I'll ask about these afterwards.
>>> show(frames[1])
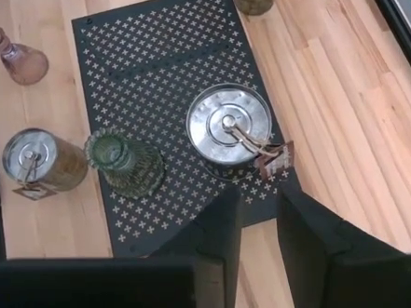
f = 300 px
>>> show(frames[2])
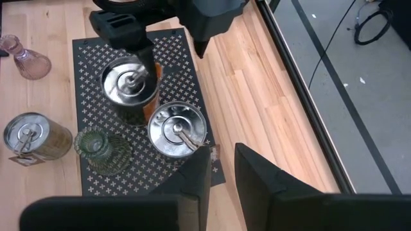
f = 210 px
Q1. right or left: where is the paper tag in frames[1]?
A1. right

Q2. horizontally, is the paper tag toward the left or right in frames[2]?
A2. left

